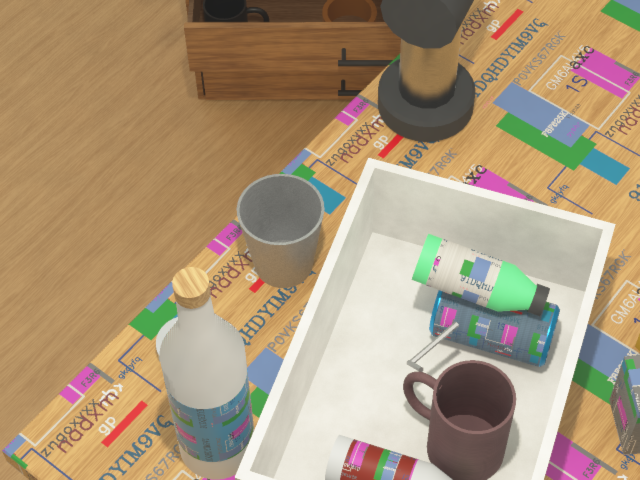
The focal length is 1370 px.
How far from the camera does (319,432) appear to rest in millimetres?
1373

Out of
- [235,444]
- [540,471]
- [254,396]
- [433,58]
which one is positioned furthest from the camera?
[433,58]

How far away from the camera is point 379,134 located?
1.591 metres

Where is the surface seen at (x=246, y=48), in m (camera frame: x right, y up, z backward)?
(-0.122, 0.319, -2.278)

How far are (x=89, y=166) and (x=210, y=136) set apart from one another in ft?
0.762

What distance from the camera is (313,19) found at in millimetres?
2390

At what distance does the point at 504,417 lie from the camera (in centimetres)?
132.4

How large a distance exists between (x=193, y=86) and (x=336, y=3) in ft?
1.354

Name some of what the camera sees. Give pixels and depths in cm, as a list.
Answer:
- cup (280,221): 148.1 cm
- hex key (431,345): 133.3 cm

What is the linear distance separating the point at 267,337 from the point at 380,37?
3.074 ft

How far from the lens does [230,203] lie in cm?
249.1

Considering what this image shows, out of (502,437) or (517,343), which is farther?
(517,343)

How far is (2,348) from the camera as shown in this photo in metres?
2.325

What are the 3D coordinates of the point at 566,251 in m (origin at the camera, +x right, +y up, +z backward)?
(0.255, -0.012, -1.416)

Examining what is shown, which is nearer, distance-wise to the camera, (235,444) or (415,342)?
(235,444)

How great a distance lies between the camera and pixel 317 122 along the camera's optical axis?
8.514 ft

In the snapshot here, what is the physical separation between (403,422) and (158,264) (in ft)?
3.649

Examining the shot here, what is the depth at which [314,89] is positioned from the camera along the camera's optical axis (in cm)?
258.6
